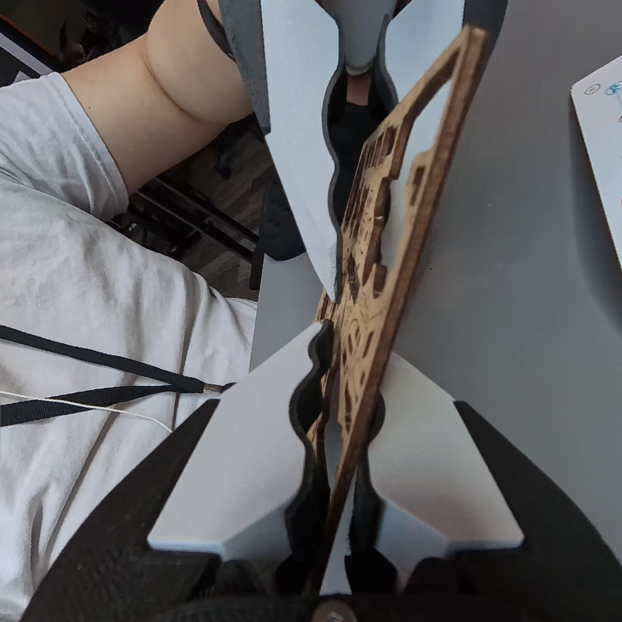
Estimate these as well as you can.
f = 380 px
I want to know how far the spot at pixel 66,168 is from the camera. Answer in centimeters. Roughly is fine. roughly 39 centimeters
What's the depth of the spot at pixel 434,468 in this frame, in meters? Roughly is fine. roughly 0.07 meters
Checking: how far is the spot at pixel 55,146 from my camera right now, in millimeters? roughly 384 millimeters
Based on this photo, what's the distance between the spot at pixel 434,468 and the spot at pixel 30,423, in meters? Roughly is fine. roughly 0.31 meters
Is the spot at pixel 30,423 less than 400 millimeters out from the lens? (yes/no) yes
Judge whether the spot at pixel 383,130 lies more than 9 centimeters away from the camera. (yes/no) yes
